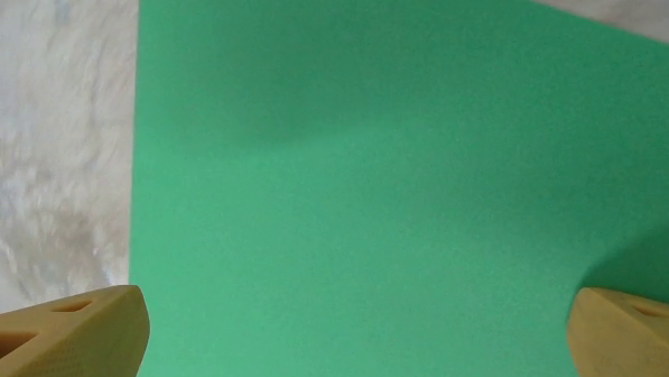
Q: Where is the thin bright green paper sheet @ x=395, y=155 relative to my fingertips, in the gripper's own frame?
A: 0.008 m right, then 0.027 m up, then 0.019 m forward
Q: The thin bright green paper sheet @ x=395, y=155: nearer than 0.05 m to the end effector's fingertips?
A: Yes
